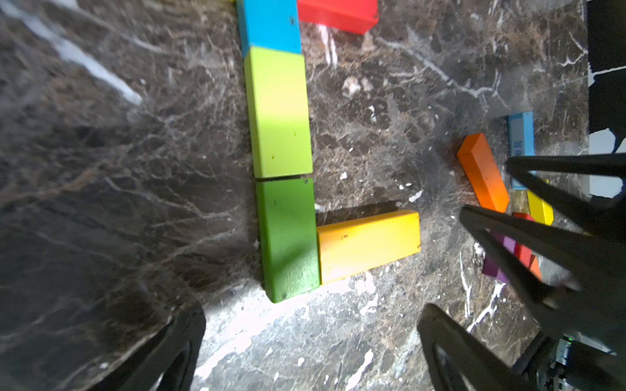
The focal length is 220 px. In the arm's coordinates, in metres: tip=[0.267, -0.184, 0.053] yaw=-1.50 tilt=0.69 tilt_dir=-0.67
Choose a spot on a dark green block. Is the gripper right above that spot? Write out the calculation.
Dark green block: pixel (285, 200)
Where the gripper would land: (284, 291)
Error right in the image ≈ 0.000 m
Error up in the image ≈ 0.046 m
Image right, in the arm's axes = (cos(yaw), sin(yaw)) = (cos(-1.50), sin(-1.50)) = (0.071, -0.997)
Image up, in the arm's axes = (-sin(yaw), cos(yaw)) = (0.997, 0.071)
Move = error right · image right + error up · image up = 0.000 · (0.071, -0.997) + 0.046 · (0.997, 0.071) = (0.046, 0.003) m
New position = tip + move = (0.267, -0.184) + (0.046, 0.003) = (0.313, -0.181) m
Distance to move = √(0.046² + 0.003²) = 0.046 m
Lined up (within 0.02 m)? 0.046 ≥ 0.02, so no
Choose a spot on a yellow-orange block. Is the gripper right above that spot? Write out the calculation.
Yellow-orange block: pixel (364, 243)
Where the gripper would land: (284, 291)
Error right in the image ≈ 0.054 m
Error up in the image ≈ 0.019 m
Image right, in the arm's axes = (cos(yaw), sin(yaw)) = (cos(-1.50), sin(-1.50)) = (0.071, -0.997)
Image up, in the arm's axes = (-sin(yaw), cos(yaw)) = (0.997, 0.071)
Move = error right · image right + error up · image up = 0.054 · (0.071, -0.997) + 0.019 · (0.997, 0.071) = (0.023, -0.052) m
New position = tip + move = (0.267, -0.184) + (0.023, -0.052) = (0.290, -0.236) m
Distance to move = √(0.023² + (-0.052)²) = 0.057 m
Lined up (within 0.02 m)? 0.057 ≥ 0.02, so no
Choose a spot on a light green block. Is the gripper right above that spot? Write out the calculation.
Light green block: pixel (275, 69)
Where the gripper would land: (284, 291)
Error right in the image ≈ -0.007 m
Error up in the image ≈ 0.109 m
Image right, in the arm's axes = (cos(yaw), sin(yaw)) = (cos(-1.50), sin(-1.50)) = (0.071, -0.997)
Image up, in the arm's axes = (-sin(yaw), cos(yaw)) = (0.997, 0.071)
Move = error right · image right + error up · image up = -0.007 · (0.071, -0.997) + 0.109 · (0.997, 0.071) = (0.108, 0.015) m
New position = tip + move = (0.267, -0.184) + (0.108, 0.015) = (0.375, -0.169) m
Distance to move = √(0.108² + 0.015²) = 0.109 m
Lined up (within 0.02 m)? 0.109 ≥ 0.02, so no
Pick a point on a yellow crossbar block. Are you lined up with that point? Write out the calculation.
Yellow crossbar block: pixel (542, 212)
Where the gripper would land: (284, 291)
Error right in the image ≈ 0.375 m
Error up in the image ≈ 0.025 m
Image right, in the arm's axes = (cos(yaw), sin(yaw)) = (cos(-1.50), sin(-1.50)) = (0.071, -0.997)
Image up, in the arm's axes = (-sin(yaw), cos(yaw)) = (0.997, 0.071)
Move = error right · image right + error up · image up = 0.375 · (0.071, -0.997) + 0.025 · (0.997, 0.071) = (0.052, -0.372) m
New position = tip + move = (0.267, -0.184) + (0.052, -0.372) = (0.319, -0.556) m
Distance to move = √(0.052² + (-0.372)²) = 0.376 m
Lined up (within 0.02 m)? 0.376 ≥ 0.02, so no
